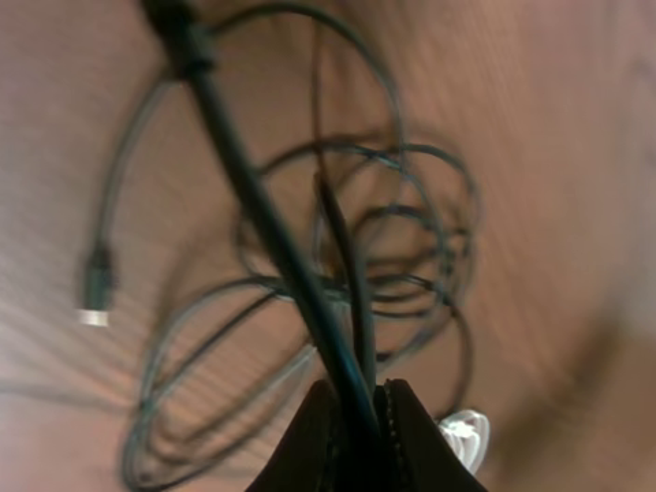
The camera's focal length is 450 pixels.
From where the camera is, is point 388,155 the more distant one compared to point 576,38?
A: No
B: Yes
A
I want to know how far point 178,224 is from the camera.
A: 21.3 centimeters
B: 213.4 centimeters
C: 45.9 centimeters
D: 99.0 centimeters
A
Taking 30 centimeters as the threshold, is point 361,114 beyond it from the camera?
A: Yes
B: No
B
